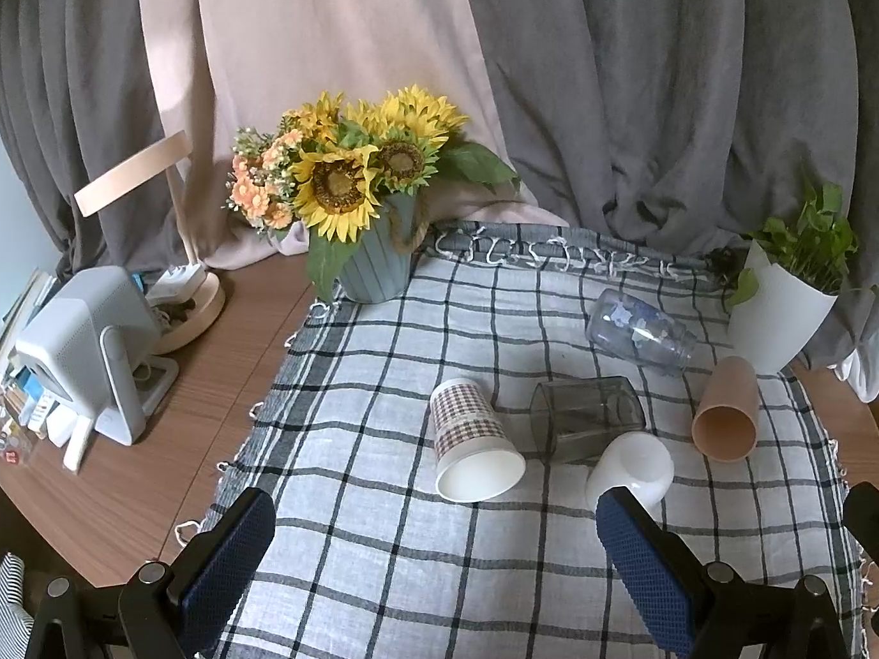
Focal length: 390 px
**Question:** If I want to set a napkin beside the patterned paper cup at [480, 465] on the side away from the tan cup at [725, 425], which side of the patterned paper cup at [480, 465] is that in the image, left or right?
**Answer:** Left

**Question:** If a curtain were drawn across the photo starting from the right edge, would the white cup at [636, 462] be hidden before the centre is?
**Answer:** Yes

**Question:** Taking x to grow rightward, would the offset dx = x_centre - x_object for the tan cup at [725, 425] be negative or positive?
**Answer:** Negative

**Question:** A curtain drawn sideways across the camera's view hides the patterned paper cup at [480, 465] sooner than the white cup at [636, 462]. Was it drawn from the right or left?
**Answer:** Left

